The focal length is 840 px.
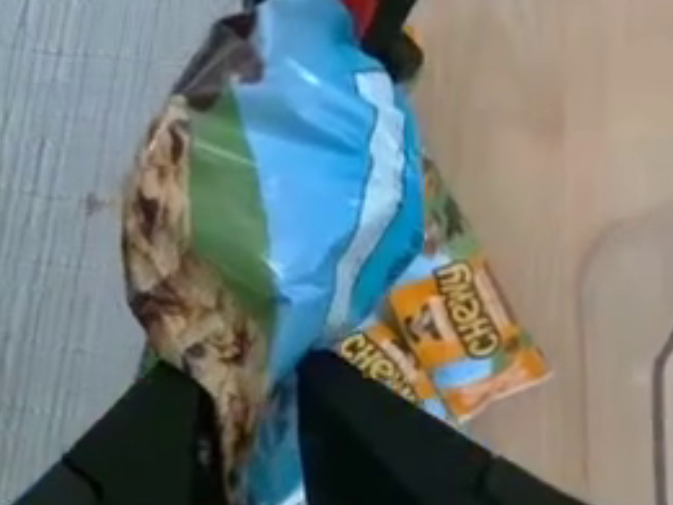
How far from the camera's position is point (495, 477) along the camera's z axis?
0.074 meters

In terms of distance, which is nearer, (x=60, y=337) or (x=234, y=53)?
(x=234, y=53)

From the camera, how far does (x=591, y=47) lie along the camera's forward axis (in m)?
0.311

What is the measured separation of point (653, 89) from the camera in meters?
0.312

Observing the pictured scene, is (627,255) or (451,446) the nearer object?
(451,446)

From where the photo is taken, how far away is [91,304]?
290 millimetres

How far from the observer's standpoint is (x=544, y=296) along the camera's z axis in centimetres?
30.4

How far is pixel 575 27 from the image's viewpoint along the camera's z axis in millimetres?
312

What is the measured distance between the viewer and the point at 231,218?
8.5cm

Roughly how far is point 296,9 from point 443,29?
0.756 feet

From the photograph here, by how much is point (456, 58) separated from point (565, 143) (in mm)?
47

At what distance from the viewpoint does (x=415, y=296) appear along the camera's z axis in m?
0.277

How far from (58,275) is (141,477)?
0.236 metres

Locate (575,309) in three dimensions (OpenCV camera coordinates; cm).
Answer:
(7.8, 1.9, 30.4)

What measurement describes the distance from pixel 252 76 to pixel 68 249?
0.729 feet

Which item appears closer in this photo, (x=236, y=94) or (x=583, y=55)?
(x=236, y=94)

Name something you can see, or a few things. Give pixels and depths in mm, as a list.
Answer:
- blue bar (314,182): 86 mm

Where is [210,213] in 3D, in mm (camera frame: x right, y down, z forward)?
(-13, -4, 85)
